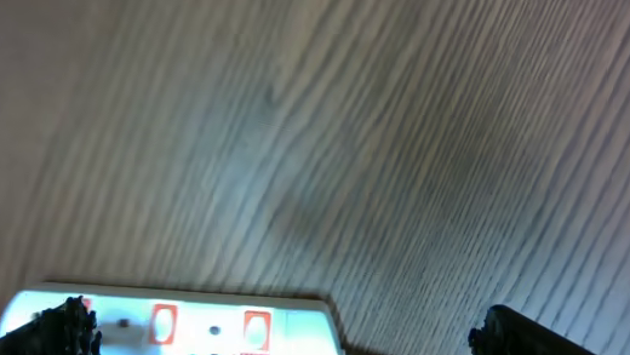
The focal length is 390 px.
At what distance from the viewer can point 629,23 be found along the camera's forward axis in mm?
219

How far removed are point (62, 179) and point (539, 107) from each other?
0.950 ft

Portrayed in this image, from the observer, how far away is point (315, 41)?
0.752 ft

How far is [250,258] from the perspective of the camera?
23.6 centimetres

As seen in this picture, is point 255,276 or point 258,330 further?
point 255,276

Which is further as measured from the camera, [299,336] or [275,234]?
[275,234]

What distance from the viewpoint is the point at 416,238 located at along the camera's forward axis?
231 mm

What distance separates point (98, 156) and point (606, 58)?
299 millimetres

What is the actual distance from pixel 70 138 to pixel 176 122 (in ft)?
0.233

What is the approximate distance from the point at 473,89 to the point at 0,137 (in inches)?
11.61

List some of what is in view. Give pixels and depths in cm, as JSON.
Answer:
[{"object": "socket", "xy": [188, 339], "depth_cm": 21.5}]

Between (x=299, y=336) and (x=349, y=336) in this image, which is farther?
(x=349, y=336)

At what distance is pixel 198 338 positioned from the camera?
215mm

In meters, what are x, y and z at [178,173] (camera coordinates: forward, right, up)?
(0.237, -0.084, 0.002)

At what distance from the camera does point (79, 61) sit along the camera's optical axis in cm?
23.8

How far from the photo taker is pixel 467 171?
22.7cm

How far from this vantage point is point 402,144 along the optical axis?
0.751ft

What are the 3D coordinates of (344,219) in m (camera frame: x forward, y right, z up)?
(0.232, 0.017, -0.025)
